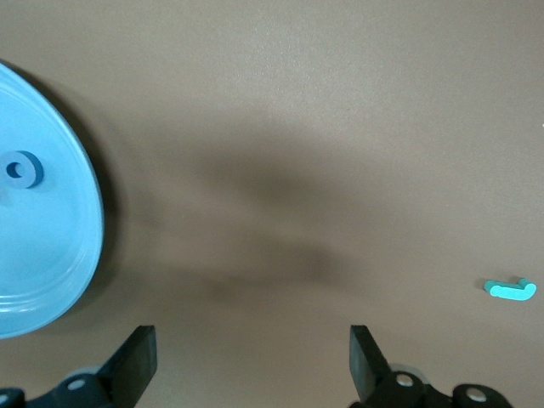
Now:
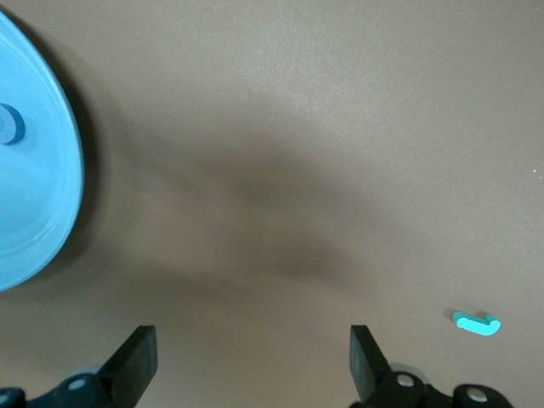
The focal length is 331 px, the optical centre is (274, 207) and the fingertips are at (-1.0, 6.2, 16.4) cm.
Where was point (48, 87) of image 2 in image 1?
[58, 129]
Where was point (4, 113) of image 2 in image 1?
[23, 159]
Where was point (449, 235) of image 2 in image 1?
[466, 204]
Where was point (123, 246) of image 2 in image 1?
[150, 265]
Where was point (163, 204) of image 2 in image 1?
[181, 220]
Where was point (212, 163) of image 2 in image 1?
[220, 173]
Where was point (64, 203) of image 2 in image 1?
[89, 234]
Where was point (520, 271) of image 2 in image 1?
out of view
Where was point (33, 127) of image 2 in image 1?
[50, 167]
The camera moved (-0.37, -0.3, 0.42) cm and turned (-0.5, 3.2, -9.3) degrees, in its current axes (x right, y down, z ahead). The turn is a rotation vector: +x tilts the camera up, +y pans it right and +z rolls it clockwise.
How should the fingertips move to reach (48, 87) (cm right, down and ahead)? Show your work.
In image 1: (58, 129)
Lens distortion: small
With the camera's turn undone = (58, 129) rotated by (0.5, -3.2, 9.3) degrees = (47, 86)
Shift in x = 47 − 48 = -1 px, too small to triangulate
Estimated depth ≈ 19.1 cm
Right of the camera ≈ -13.3 cm
Down from the camera ≈ -7.0 cm
From the fingertips = (right, down, depth) − fingertips = (-13.3, -7.0, 19.1) − (-1.0, 6.2, 16.4) = (-12.3, -13.2, 2.7) cm
Would the fingertips close on that exact spot? no
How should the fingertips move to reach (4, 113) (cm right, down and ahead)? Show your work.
In image 1: (23, 159)
Lens distortion: small
With the camera's turn undone = (23, 159) rotated by (0.5, -3.2, 9.3) degrees = (4, 110)
Shift in y = 110 − 113 = -3 px, too small to triangulate
Estimated depth ≈ 19.9 cm
Right of the camera ≈ -16.4 cm
Down from the camera ≈ -5.7 cm
From the fingertips = (right, down, depth) − fingertips = (-16.4, -5.7, 19.9) − (-1.0, 6.2, 16.4) = (-15.4, -11.9, 3.5) cm
Would the fingertips close on that exact spot? no
